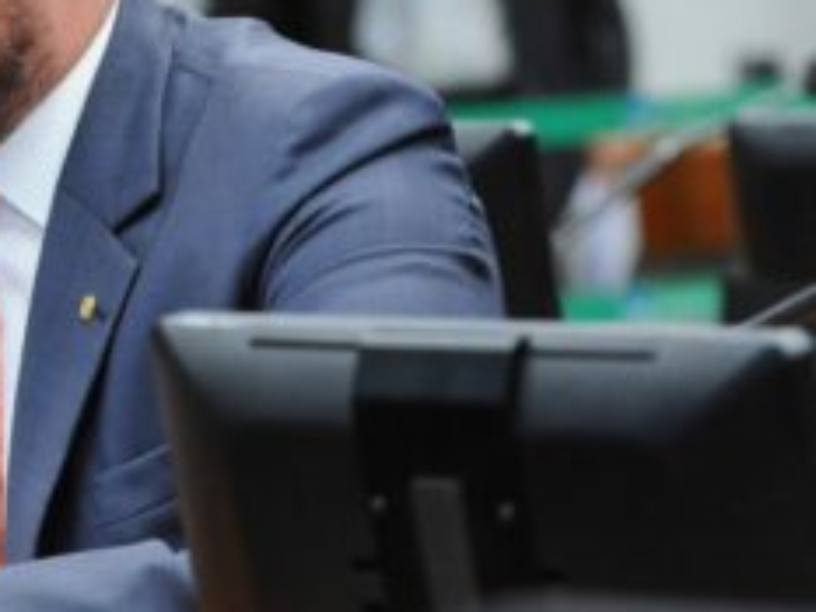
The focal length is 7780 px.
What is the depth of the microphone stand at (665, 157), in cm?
962.5
